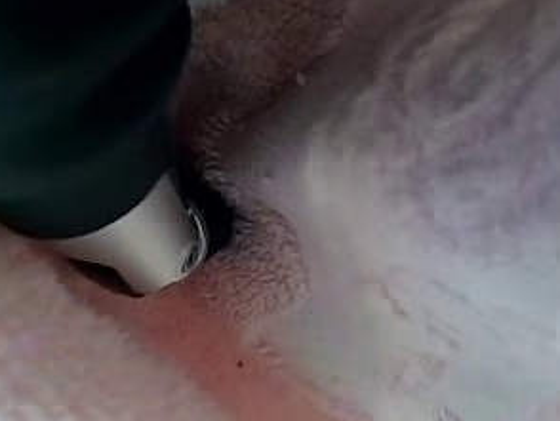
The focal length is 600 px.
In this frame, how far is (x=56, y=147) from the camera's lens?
0.09m

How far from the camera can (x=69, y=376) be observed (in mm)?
106

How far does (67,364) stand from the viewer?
0.345 ft

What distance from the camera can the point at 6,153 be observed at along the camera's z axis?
8.4cm

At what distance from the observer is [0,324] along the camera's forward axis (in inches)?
3.90

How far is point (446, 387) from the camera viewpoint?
123mm

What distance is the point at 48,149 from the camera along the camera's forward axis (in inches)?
3.42
